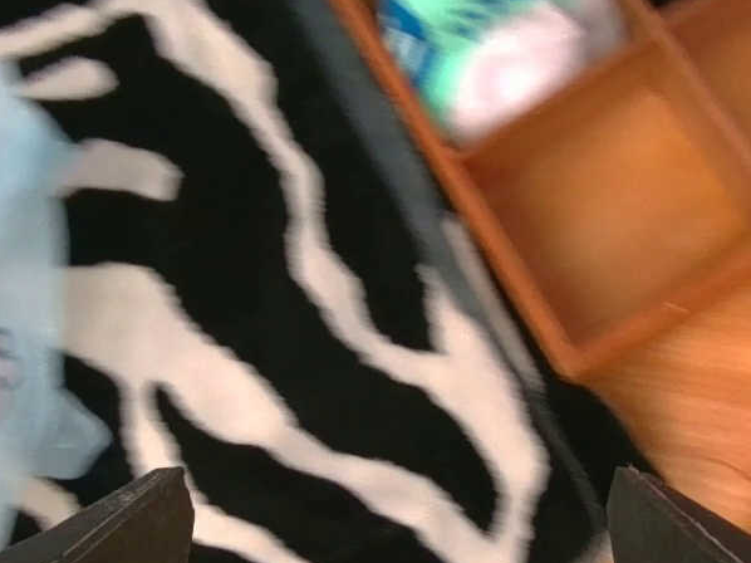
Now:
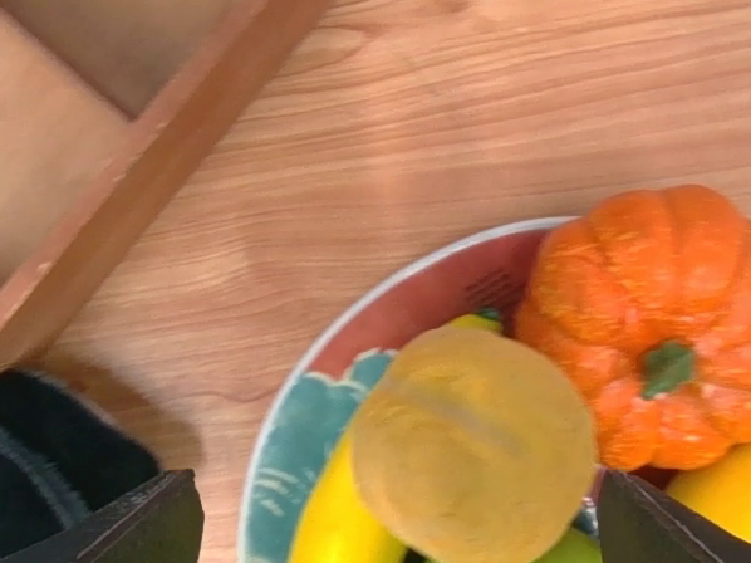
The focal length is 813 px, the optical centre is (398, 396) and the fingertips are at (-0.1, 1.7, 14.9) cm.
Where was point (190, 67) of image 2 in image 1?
out of view
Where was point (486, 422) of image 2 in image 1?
out of view
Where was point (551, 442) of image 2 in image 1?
out of view
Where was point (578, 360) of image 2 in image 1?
out of view
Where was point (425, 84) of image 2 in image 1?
out of view
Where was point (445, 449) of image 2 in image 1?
out of view
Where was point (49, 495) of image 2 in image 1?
[585, 497]
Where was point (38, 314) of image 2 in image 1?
[632, 346]
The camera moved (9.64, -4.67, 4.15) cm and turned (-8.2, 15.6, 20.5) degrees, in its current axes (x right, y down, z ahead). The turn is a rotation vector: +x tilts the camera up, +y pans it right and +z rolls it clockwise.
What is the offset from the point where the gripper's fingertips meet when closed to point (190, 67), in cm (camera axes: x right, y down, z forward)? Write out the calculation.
Same point in image 1: out of view, so can't triangulate
Depth ~ 22.3 cm
Right of the camera = (x - centre x) * depth / focal length = (190 - 398) * 22.3 / 813 = -5.7 cm
Down from the camera = (y - centre y) * depth / focal length = (67 - 396) * 22.3 / 813 = -9.0 cm
From the fingertips = (right, down, depth) - fingertips = (-5.7, -9.0, 22.3) - (-0.1, 1.7, 14.9) = (-5.6, -10.7, 7.4) cm
Between the fingers? no
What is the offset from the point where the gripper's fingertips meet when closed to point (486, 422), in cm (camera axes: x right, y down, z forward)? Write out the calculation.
Same point in image 1: out of view, so can't triangulate
Depth ~ 17.7 cm
Right of the camera = (x - centre x) * depth / focal length = (486 - 398) * 17.7 / 813 = 1.9 cm
Down from the camera = (y - centre y) * depth / focal length = (422 - 396) * 17.7 / 813 = 0.6 cm
From the fingertips = (right, down, depth) - fingertips = (1.9, 0.6, 17.7) - (-0.1, 1.7, 14.9) = (2.0, -1.1, 2.8) cm
Between the fingers? no
